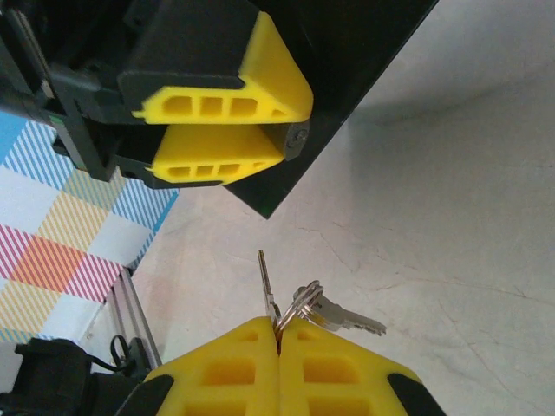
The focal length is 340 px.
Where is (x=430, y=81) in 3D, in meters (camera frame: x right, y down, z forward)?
(0.138, -0.112, 0.298)

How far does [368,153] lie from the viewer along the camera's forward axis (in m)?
0.315

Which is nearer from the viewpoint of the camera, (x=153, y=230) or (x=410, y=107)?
(x=410, y=107)

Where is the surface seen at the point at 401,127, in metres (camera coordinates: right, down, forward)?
(0.113, -0.072, 0.300)

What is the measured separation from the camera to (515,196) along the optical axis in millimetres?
208

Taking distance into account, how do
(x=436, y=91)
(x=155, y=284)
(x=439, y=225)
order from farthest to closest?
1. (x=155, y=284)
2. (x=436, y=91)
3. (x=439, y=225)

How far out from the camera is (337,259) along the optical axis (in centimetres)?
28.9

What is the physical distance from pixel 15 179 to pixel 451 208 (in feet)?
2.036

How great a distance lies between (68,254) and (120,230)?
0.315 feet

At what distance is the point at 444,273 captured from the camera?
0.722 feet

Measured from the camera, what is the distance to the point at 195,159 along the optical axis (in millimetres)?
151

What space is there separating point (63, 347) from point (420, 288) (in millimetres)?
354

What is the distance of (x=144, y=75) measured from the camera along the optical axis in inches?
4.05

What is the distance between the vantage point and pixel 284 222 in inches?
14.28

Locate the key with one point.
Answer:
[264,279]

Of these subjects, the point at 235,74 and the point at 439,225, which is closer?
the point at 235,74

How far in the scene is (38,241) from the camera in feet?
1.915
